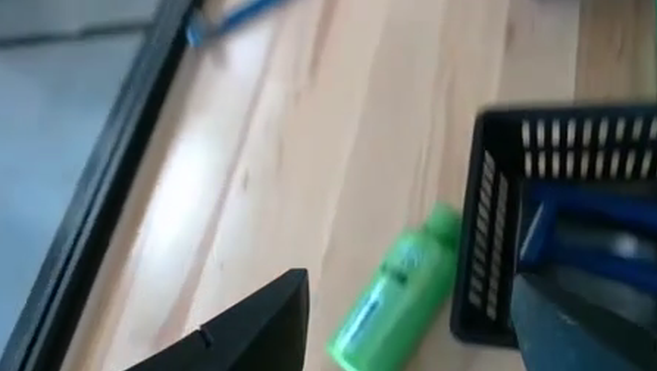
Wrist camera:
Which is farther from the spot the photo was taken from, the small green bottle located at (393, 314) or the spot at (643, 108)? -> The small green bottle located at (393, 314) is the farther one.
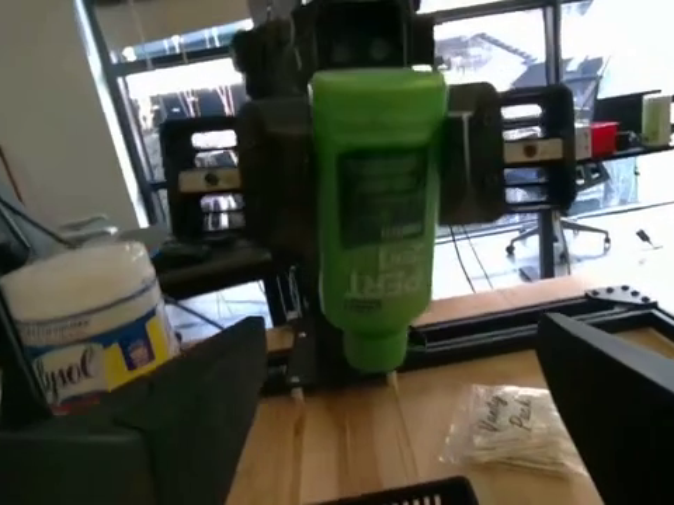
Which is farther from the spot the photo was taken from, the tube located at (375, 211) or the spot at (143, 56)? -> The spot at (143, 56) is the farther one.
